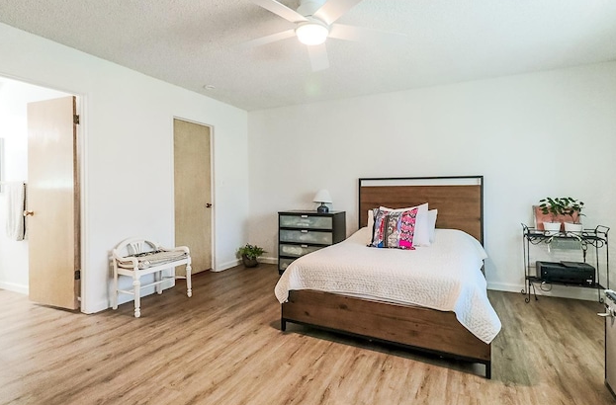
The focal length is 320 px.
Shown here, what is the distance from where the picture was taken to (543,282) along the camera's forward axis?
3193 millimetres

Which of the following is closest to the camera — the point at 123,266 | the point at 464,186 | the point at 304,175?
the point at 123,266

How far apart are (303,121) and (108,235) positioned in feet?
9.81

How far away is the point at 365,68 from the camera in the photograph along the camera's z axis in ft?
11.3

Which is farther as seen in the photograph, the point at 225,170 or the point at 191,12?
the point at 225,170

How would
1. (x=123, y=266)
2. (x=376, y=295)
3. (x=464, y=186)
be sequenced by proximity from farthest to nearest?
(x=464, y=186) > (x=123, y=266) > (x=376, y=295)

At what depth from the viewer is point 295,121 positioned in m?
4.94

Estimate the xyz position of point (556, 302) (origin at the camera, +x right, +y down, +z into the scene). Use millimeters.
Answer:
(2582, 1044, 3285)

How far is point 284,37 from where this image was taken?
7.58ft

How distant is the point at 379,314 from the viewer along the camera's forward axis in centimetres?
227

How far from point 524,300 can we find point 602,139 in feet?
6.12

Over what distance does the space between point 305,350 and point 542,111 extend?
140 inches

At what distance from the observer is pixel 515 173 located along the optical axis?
3.64m

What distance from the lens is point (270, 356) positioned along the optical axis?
7.44 feet

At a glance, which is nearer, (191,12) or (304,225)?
(191,12)

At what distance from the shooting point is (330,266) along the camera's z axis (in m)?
2.49

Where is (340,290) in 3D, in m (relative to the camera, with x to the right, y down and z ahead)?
(0.25, 0.67, 2.42)

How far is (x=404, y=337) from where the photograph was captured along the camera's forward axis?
2186 millimetres

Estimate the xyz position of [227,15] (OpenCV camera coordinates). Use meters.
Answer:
(-0.60, -1.40, 2.40)

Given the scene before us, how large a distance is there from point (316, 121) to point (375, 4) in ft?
8.44

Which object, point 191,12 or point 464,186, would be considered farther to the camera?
point 464,186

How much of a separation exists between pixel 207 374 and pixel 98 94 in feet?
9.32

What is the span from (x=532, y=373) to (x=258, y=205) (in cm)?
411
